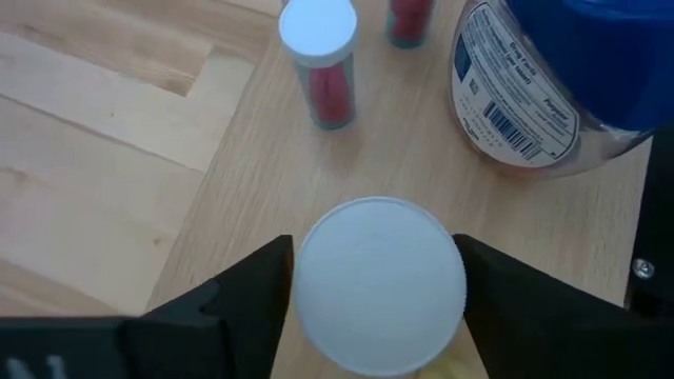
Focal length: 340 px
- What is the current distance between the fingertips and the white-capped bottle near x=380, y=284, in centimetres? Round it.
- 3 centimetres
